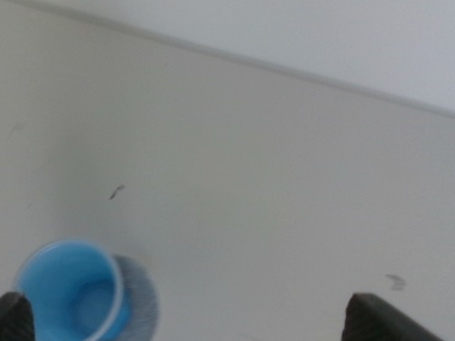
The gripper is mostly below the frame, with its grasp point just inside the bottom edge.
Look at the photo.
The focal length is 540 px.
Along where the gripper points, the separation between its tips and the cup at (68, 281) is 233 millimetres.
